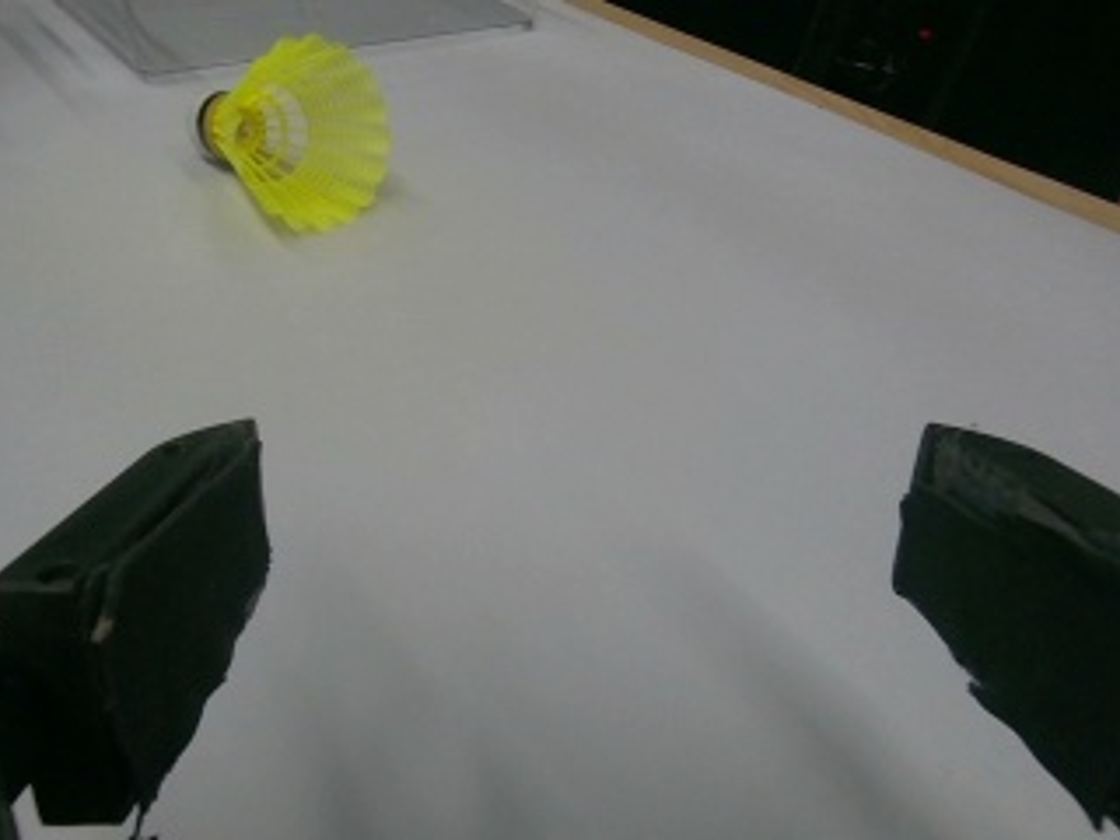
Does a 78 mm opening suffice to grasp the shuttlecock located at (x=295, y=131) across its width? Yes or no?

yes

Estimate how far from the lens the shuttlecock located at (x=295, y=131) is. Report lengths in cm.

28.0 cm

